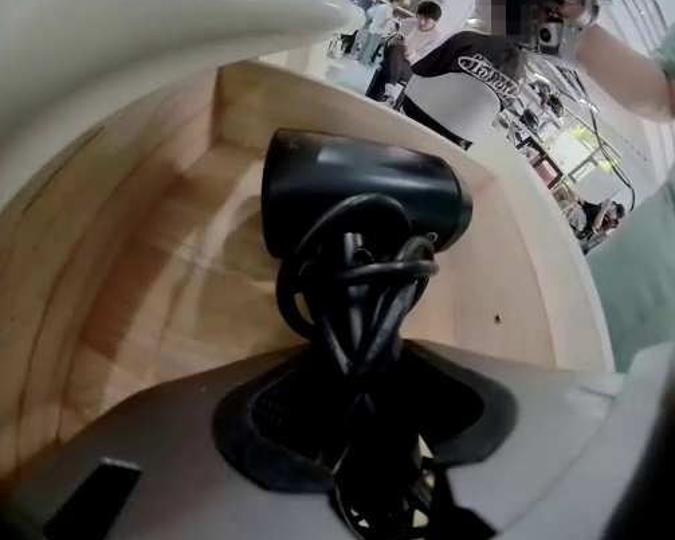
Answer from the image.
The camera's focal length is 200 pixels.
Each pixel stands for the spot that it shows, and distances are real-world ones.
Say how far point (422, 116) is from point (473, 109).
Approximately 9.4 inches
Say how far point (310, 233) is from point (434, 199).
Approximately 3.1 inches
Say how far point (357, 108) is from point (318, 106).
Approximately 1.2 inches
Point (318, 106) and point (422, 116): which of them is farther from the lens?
Point (422, 116)
